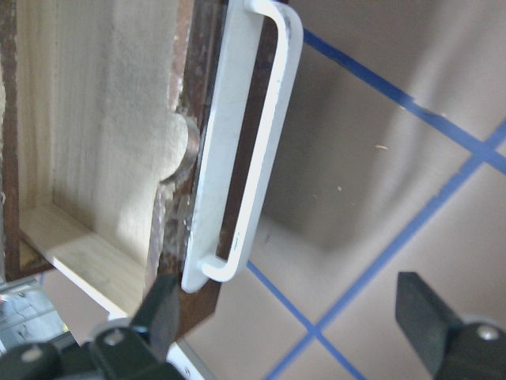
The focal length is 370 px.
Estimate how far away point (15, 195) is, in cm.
27.8
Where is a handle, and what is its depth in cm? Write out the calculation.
Position in the image: (243, 24)
Edges: (204, 142), (274, 154)
Size in the image = √((274 - 204)² + (154 - 142)²) = 71 px
True size ≈ 3.8 cm
Distance = focal length × true size / size in the image = 370 × 3.8 / 71 = 19.8 cm
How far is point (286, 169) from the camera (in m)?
0.364
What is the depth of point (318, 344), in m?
0.384
